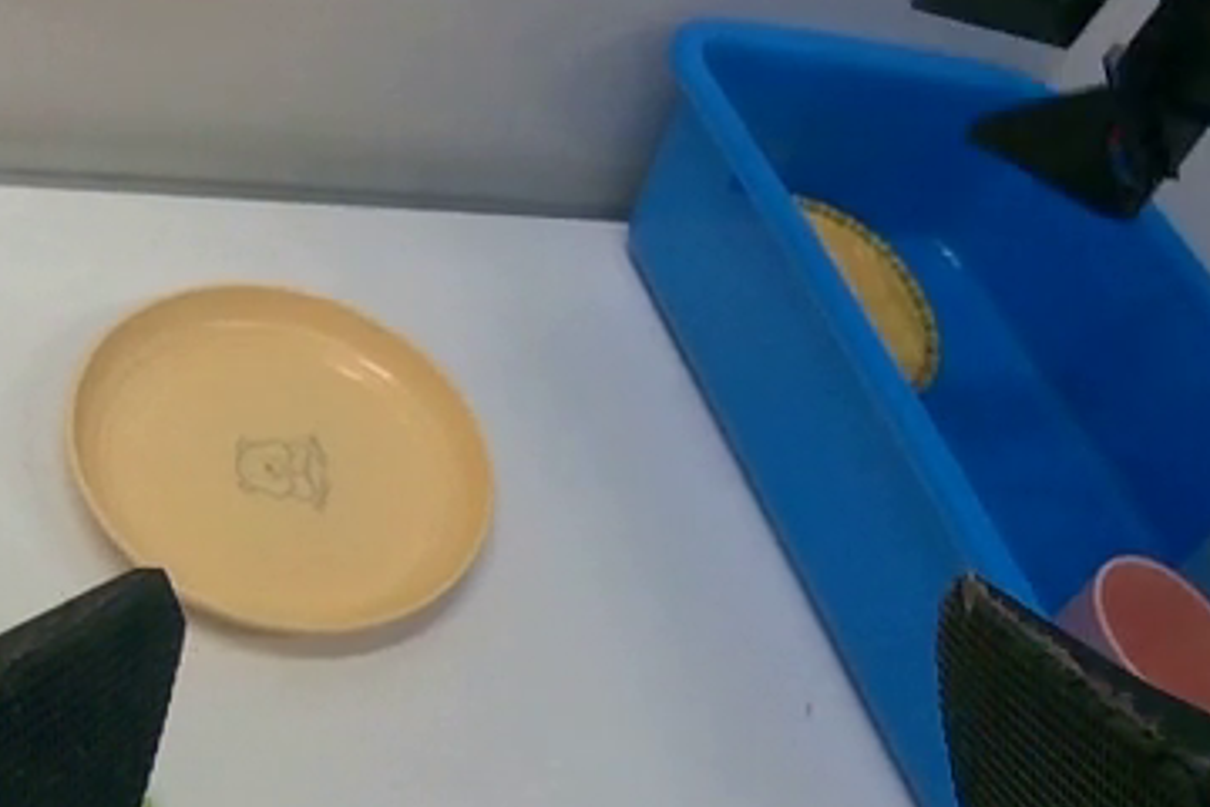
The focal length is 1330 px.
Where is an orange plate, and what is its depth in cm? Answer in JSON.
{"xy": [277, 452], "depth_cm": 62.8}
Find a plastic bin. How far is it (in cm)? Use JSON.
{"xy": [1107, 408], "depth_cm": 92.0}
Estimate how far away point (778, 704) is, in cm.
67.3
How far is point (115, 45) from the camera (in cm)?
65.7
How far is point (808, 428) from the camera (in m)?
0.70
